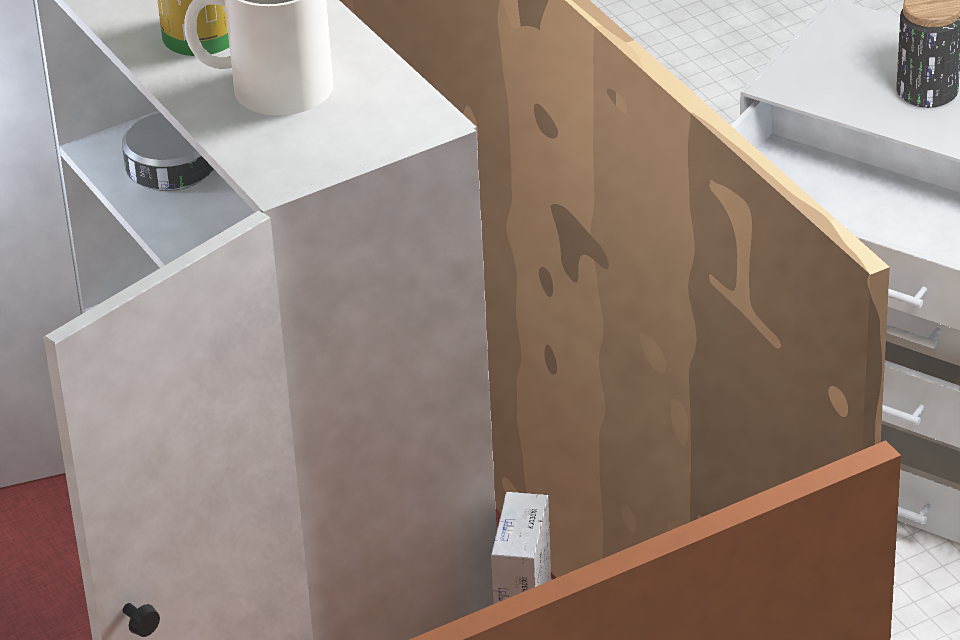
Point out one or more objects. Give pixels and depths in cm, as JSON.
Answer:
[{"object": "can", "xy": [161, 156], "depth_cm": 286.0}]

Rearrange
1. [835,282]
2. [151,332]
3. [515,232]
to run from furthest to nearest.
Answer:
[515,232]
[835,282]
[151,332]

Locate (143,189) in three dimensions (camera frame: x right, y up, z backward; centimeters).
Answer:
(-30.8, 12.0, -288.1)

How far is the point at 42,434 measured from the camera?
3145 mm

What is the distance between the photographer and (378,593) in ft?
9.282

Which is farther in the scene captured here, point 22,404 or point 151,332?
point 22,404

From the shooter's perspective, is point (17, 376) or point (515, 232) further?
point (515, 232)

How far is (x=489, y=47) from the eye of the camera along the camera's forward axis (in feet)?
10.679

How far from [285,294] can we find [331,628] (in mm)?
386

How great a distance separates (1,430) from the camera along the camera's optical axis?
123.08 inches

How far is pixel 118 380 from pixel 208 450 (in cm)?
14.5

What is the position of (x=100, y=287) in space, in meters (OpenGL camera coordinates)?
(-0.369, 0.032, -3.058)

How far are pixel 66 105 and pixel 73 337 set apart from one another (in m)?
0.561

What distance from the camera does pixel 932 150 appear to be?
4219 millimetres

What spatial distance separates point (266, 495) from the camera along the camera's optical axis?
8.740 feet

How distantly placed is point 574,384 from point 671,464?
0.198 meters

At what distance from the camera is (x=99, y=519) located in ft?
8.272

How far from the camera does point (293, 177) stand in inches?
100.47
